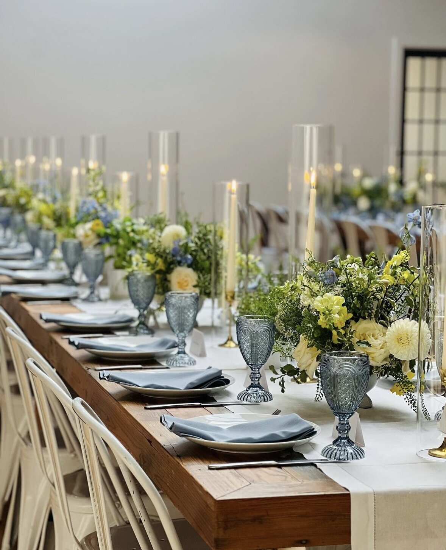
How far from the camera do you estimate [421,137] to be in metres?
10.5

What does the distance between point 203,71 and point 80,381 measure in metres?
7.64

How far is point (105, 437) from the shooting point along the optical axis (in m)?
1.24

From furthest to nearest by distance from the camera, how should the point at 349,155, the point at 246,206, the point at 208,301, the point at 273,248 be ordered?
the point at 349,155
the point at 273,248
the point at 208,301
the point at 246,206

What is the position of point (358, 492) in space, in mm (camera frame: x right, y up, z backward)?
(185, -296, -1148)

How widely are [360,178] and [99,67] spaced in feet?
10.2

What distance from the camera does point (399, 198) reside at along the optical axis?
8578 millimetres

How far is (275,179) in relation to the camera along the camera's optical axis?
9656mm

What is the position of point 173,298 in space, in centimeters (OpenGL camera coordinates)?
(-12, -5, -198)

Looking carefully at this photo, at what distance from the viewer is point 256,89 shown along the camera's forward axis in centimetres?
949

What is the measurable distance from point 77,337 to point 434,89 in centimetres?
911

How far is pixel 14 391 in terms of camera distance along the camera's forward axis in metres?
2.94

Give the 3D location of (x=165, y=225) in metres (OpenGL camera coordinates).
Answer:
(-0.18, 0.16, -2.69)

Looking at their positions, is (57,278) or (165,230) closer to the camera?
(165,230)

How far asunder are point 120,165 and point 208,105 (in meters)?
1.21

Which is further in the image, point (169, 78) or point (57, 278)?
point (169, 78)

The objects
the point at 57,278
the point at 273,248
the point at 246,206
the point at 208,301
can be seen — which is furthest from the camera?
the point at 273,248

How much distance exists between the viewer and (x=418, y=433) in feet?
4.39

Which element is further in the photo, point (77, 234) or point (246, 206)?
point (77, 234)

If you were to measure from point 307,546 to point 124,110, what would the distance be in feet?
26.6

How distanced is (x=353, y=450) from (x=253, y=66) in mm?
8577

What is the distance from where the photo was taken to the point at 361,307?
1551 millimetres

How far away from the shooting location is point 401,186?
9.14m
